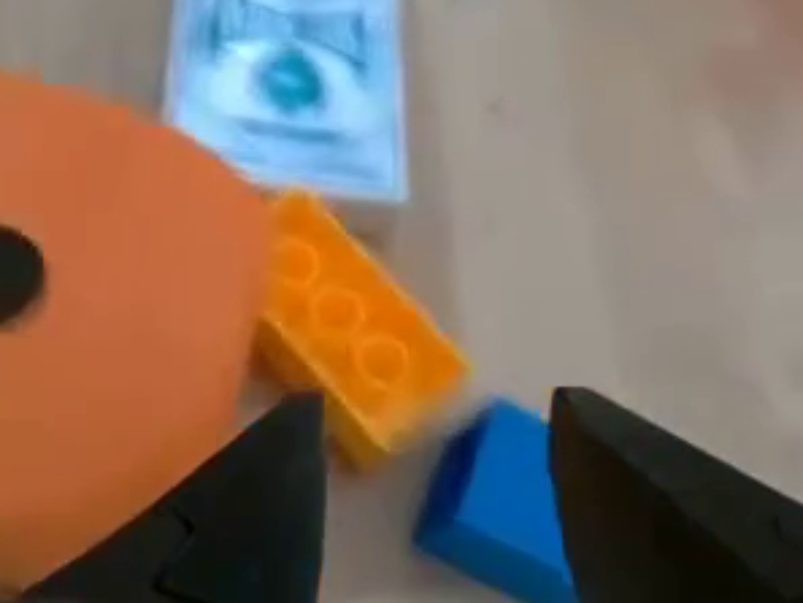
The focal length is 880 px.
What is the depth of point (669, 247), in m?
0.271
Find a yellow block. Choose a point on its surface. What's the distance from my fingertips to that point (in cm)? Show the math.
Where the fingertips would meet: pixel (434, 422), depth: about 10.9 cm
Yellow block: pixel (355, 344), depth: about 20.6 cm
Forward = object depth - fingertip depth = 20.6 - 10.9 = 9.7 cm
Right of the fingertips: about -0.9 cm
Down from the fingertips: about -0.2 cm
Straight-line distance = sqrt(forward^2 + right^2 + down^2) = sqrt(9.7^2 + (-0.9)^2 + (-0.2)^2) = 9.7 cm
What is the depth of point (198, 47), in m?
0.235
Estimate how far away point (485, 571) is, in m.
0.201
